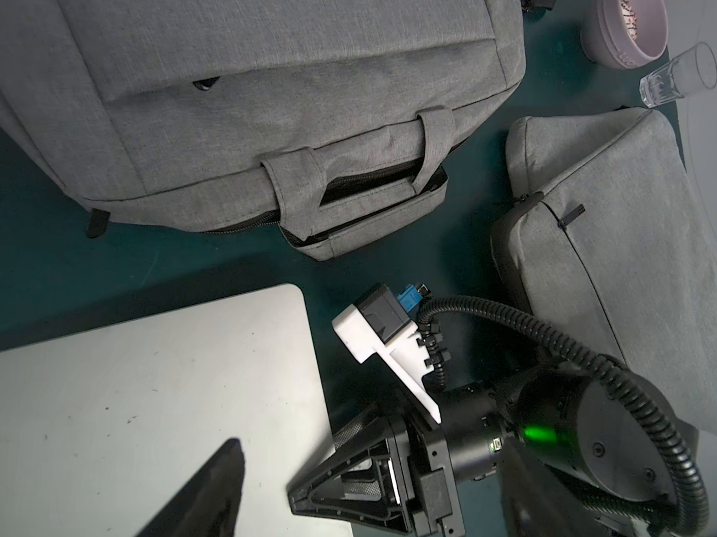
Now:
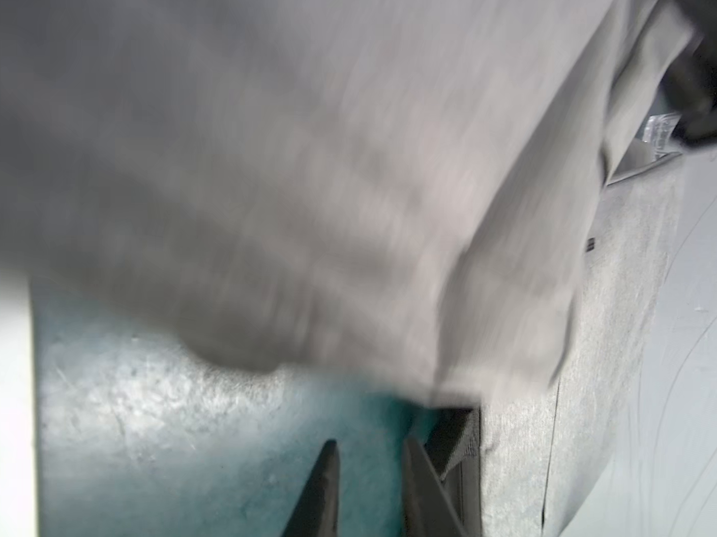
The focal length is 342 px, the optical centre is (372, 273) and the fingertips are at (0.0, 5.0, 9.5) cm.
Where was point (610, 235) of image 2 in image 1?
[601, 195]
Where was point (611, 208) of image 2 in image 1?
[591, 179]
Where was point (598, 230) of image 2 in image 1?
[585, 196]
